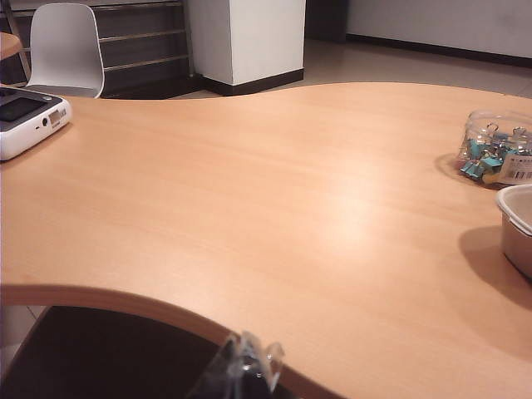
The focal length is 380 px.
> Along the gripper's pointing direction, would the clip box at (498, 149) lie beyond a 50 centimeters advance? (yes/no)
No
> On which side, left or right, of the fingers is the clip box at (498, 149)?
From what I can see, right.
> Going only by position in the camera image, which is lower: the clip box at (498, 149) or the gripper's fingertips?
In the camera image, the gripper's fingertips appear lower than the clip box at (498, 149).
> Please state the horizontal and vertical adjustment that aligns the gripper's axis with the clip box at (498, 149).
Move 26.3 centimeters right and 7.9 centimeters down.
